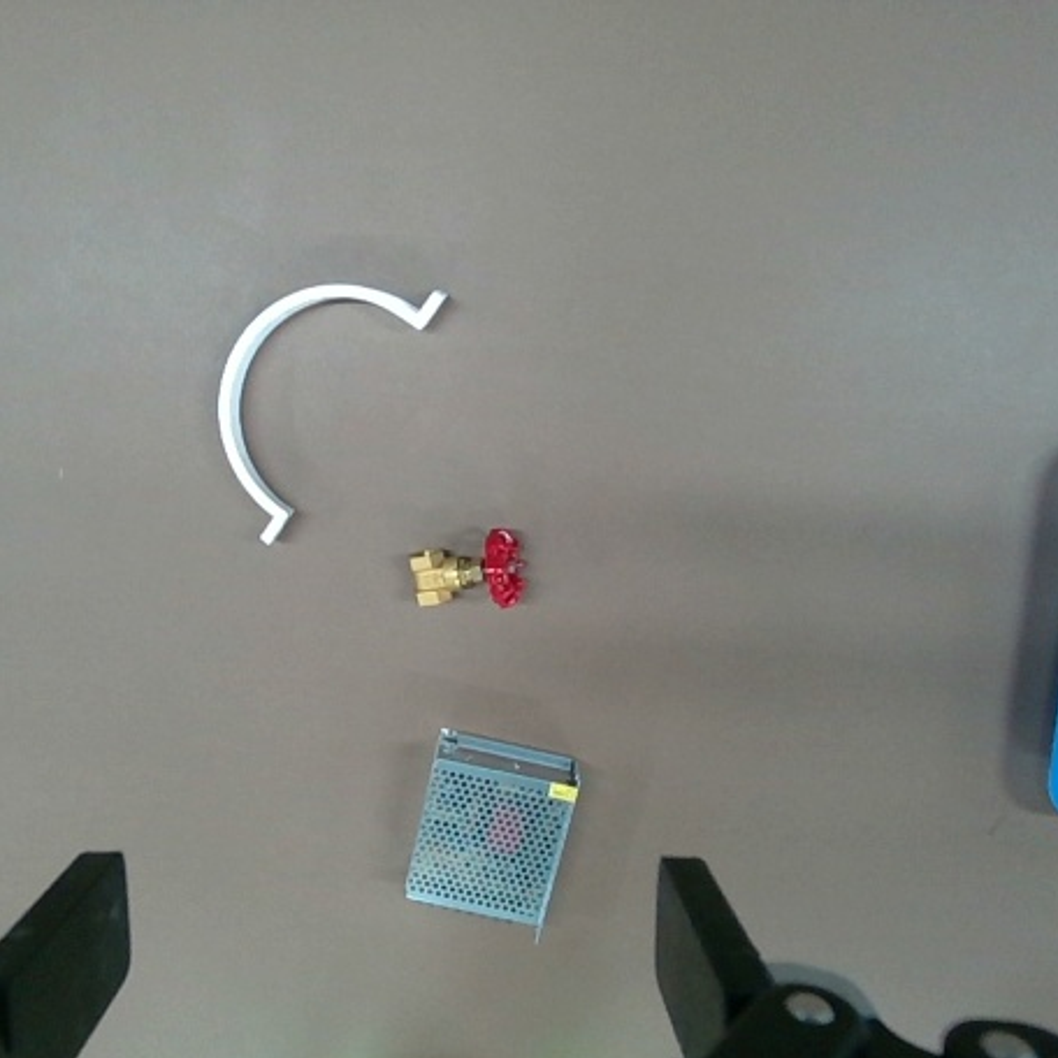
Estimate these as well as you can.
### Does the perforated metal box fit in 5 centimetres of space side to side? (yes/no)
no

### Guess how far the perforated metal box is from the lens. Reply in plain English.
The perforated metal box appears at a camera distance of 61.5 centimetres.

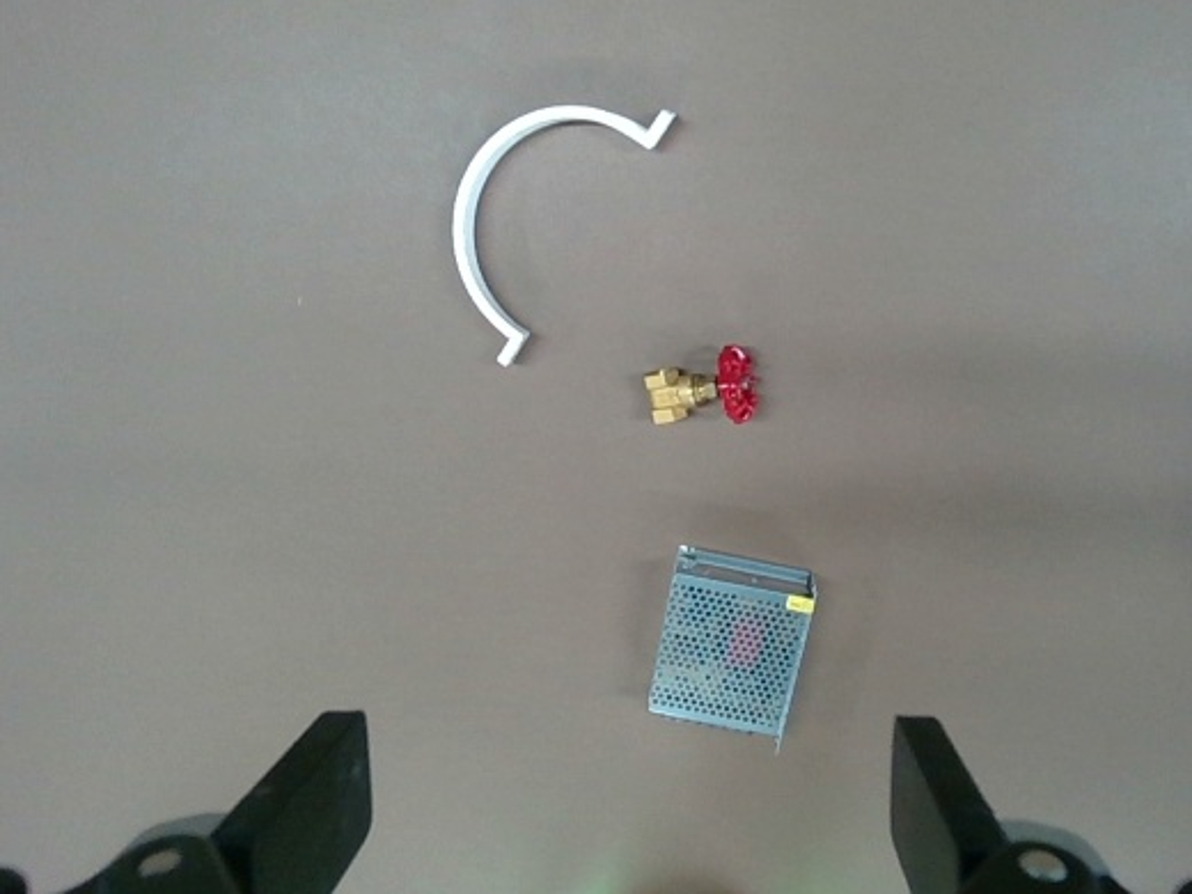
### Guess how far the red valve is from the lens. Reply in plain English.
The red valve appears at a camera distance of 57.9 centimetres.

